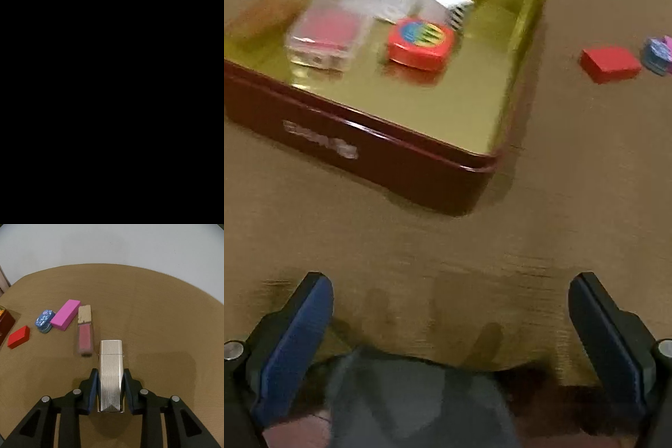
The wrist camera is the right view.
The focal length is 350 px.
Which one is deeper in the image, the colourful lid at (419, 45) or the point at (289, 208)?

The colourful lid at (419, 45).

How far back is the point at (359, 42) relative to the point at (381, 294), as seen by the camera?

Approximately 6.3 cm.

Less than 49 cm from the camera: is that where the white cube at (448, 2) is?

Yes.

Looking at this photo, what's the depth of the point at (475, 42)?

Approximately 26.7 cm.

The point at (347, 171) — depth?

Approximately 19.6 cm.

